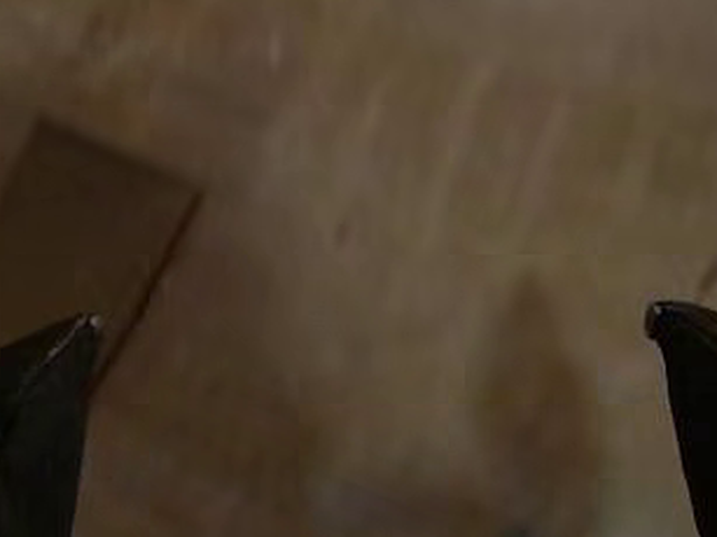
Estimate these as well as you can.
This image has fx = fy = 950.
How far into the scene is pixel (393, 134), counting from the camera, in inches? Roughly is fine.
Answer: ~7in
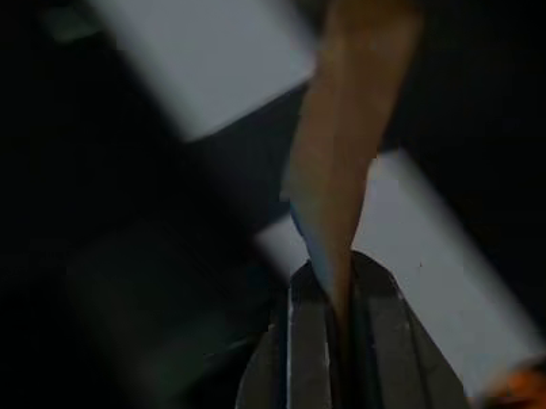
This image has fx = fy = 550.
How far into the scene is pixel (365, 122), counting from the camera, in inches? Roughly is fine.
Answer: ~4in
